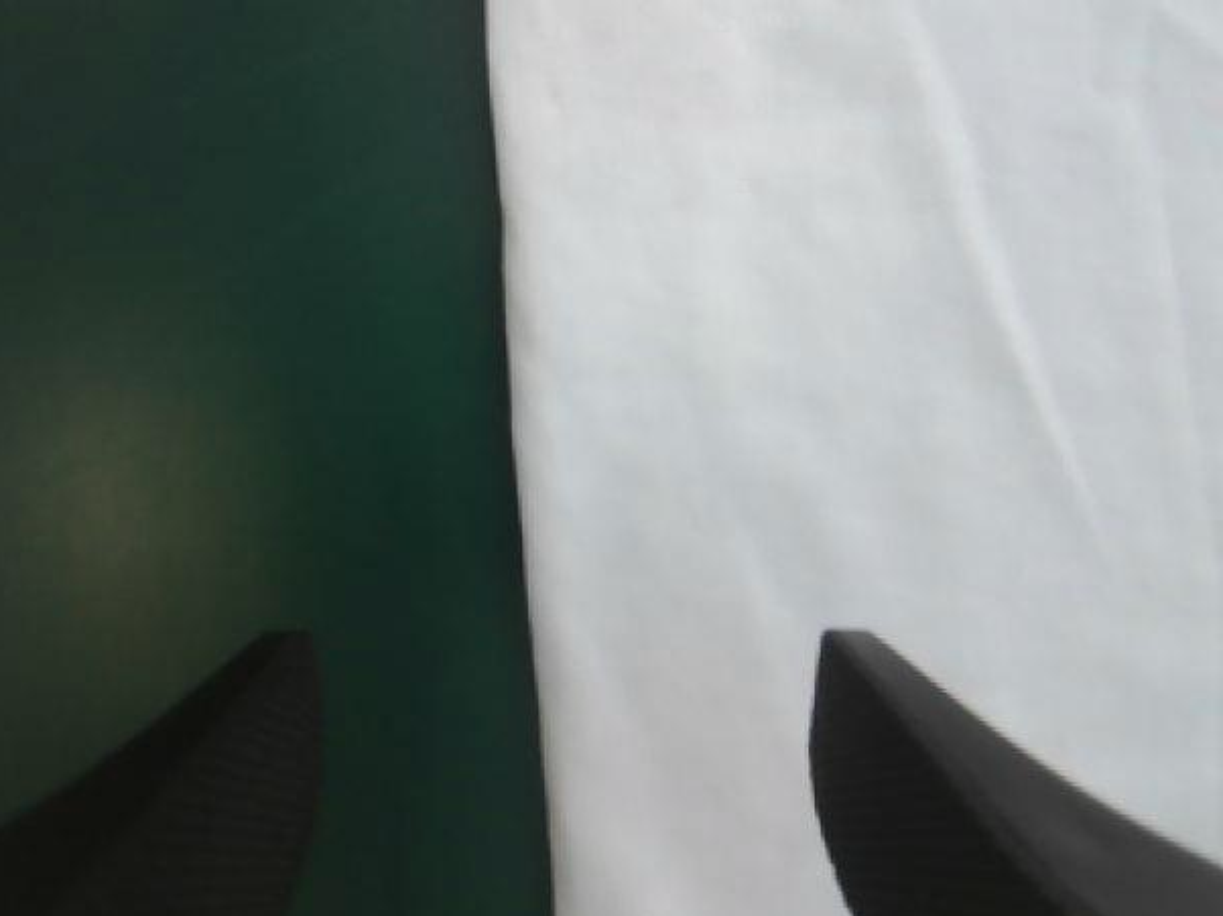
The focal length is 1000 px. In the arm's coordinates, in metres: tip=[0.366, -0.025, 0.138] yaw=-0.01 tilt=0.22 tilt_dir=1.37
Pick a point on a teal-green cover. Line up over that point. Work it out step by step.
Teal-green cover: pixel (169, 305)
Going straight down, the gripper lands at: (559, 575)
Gap right in the picture ≈ -0.063 m
Gap up in the picture ≈ 0.048 m
Picture right, in the arm's axes = (cos(yaw), sin(yaw)) = (cos(-0.01), sin(-0.01)) = (1.000, -0.010)
Picture up, in the arm's axes = (-sin(yaw), cos(yaw)) = (0.010, 1.000)
Move = gap right * picture right + gap up * picture up = -0.063 * (1.000, -0.010) + 0.048 * (0.010, 1.000) = (-0.063, 0.049) m
Goal = tip + move = (0.366, -0.025) + (-0.063, 0.049) = (0.303, 0.024) m
Length of the move = sqrt((-0.063)^2 + 0.049^2) = 0.080 m
Already lined up (within 0.02 m)? 0.080 >= 0.02, so no
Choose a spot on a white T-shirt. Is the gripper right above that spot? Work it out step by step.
White T-shirt: pixel (858, 366)
Going straight down, the gripper lands at: (559, 575)
Gap right in the picture ≈ 0.054 m
Gap up in the picture ≈ 0.035 m
Picture right, in the arm's axes = (cos(yaw), sin(yaw)) = (cos(-0.01), sin(-0.01)) = (1.000, -0.010)
Picture up, in the arm's axes = (-sin(yaw), cos(yaw)) = (0.010, 1.000)
Move = gap right * picture right + gap up * picture up = 0.054 * (1.000, -0.010) + 0.035 * (0.010, 1.000) = (0.054, 0.034) m
Goal = tip + move = (0.366, -0.025) + (0.054, 0.034) = (0.420, 0.009) m
Length of the move = sqrt(0.054^2 + 0.034^2) = 0.064 m
Lined up (within 0.02 m)? 0.064 >= 0.02, so no
